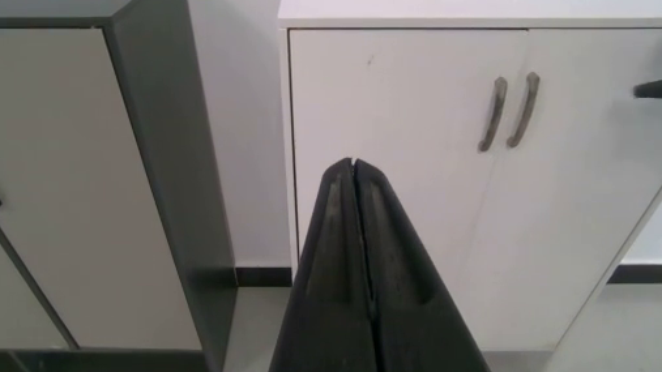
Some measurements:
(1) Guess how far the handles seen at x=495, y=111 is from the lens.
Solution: About 0.456 m
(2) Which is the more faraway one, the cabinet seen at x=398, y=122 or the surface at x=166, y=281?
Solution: The surface at x=166, y=281
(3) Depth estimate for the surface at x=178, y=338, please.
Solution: About 0.732 m
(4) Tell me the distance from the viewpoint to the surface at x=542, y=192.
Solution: About 0.534 m
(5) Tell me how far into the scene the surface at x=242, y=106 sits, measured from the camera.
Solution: About 0.734 m
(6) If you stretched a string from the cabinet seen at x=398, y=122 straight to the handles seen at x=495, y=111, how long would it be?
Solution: About 0.101 m
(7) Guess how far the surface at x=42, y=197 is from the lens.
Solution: About 0.532 m
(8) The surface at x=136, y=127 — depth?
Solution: About 0.476 m
